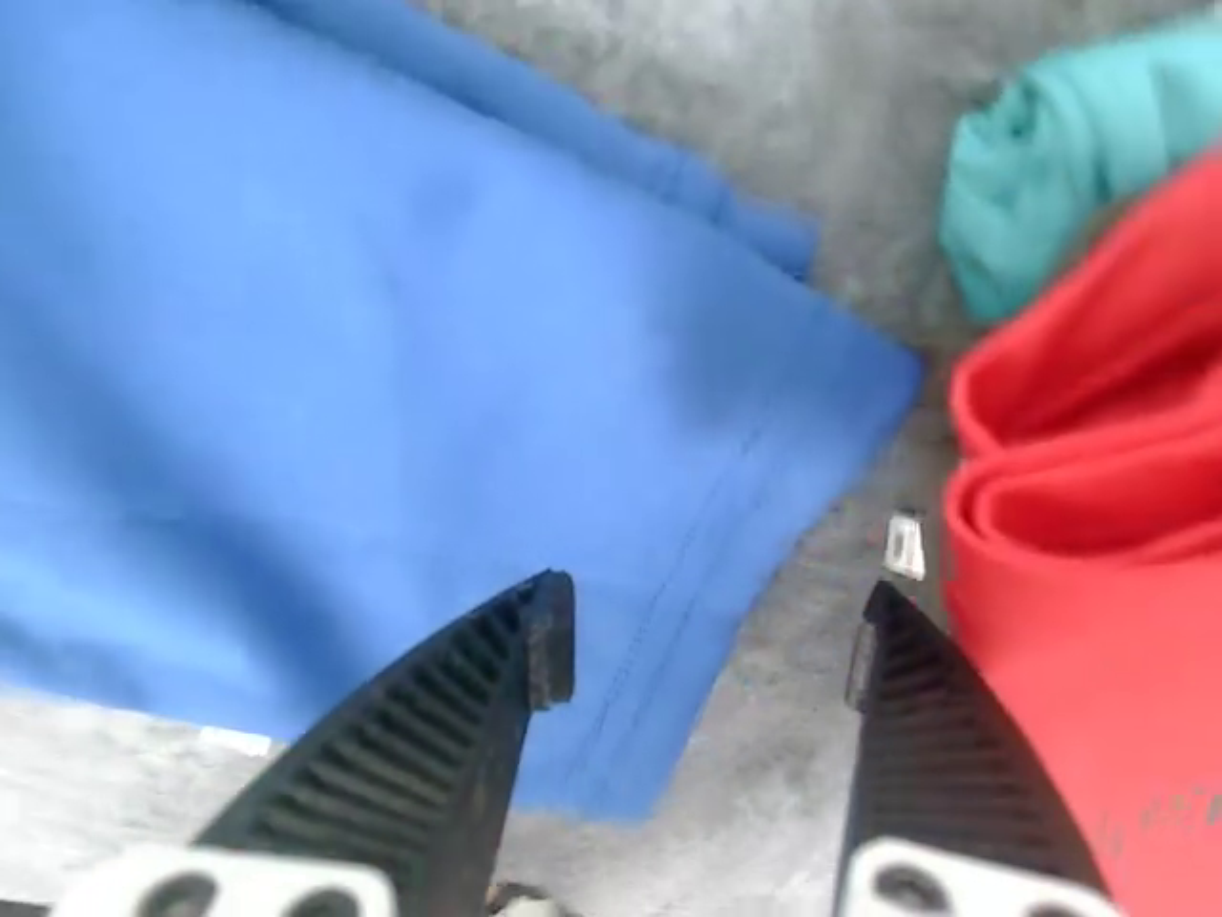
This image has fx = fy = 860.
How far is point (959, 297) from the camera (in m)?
0.162
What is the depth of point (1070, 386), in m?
0.122
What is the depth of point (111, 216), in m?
0.161
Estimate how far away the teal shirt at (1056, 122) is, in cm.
13.3
